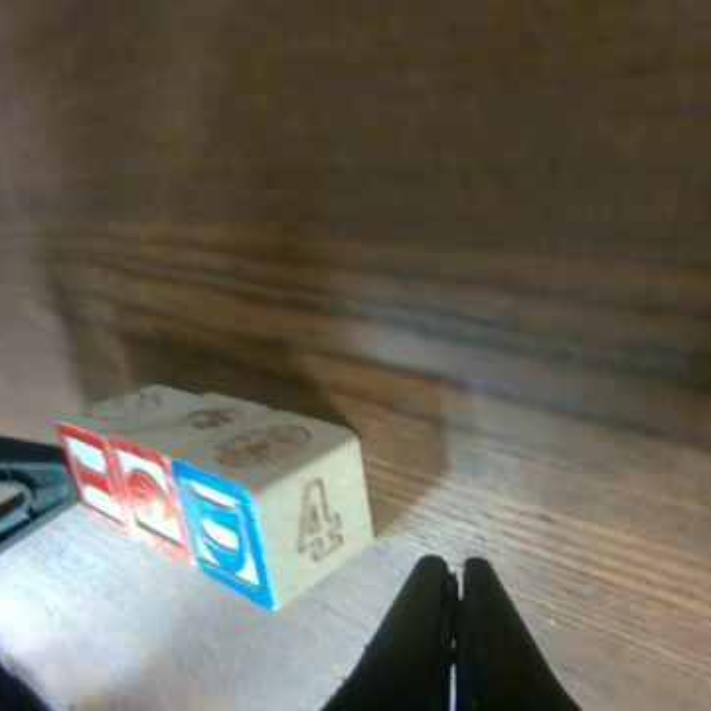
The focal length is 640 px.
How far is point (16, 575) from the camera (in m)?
0.388
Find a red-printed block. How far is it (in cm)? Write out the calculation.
Pixel: (89, 461)
Edge pixels: (79, 430), (113, 525)
Span in pixels = √((113 - 79)² + (525 - 430)²) = 101 px
True span ≈ 2.7 cm
Depth = focal length · true span / span in pixels = 640 · 2.7 / 101 = 17.1 cm
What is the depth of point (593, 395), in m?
0.107
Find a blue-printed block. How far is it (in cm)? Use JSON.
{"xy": [230, 559], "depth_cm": 13.4}
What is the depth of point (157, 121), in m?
0.158
